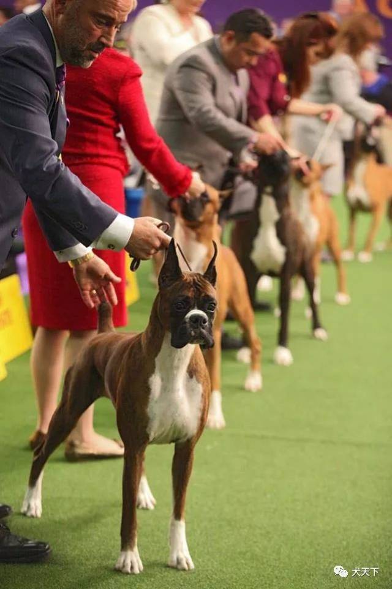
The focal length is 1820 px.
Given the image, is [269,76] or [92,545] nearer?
[92,545]

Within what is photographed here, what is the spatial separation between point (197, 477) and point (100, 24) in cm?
270

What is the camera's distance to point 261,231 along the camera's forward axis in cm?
955

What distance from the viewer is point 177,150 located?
9.02 metres

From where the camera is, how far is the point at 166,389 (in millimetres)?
4874

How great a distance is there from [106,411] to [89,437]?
127cm

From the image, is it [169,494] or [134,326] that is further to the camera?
[134,326]

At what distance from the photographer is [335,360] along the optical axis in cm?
999

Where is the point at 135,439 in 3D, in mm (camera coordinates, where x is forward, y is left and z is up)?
(4956, 166, -395)

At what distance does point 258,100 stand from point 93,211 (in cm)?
589

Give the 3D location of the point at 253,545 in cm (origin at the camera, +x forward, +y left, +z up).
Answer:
(562, -18, -78)

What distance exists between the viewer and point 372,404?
850 cm

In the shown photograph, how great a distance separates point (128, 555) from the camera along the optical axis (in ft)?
16.9

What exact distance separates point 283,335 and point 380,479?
317 centimetres

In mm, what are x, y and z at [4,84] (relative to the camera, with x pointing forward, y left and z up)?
(4290, 452, 496)

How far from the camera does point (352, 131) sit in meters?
18.6

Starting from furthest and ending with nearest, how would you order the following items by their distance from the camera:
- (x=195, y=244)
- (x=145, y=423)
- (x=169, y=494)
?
(x=195, y=244)
(x=169, y=494)
(x=145, y=423)

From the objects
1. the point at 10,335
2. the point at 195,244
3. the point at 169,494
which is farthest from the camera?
the point at 10,335

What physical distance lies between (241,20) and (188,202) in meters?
1.11

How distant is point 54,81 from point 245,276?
5315 millimetres

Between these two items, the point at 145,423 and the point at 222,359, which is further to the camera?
the point at 222,359

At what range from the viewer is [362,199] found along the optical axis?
15.4 m

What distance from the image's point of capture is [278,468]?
691 centimetres
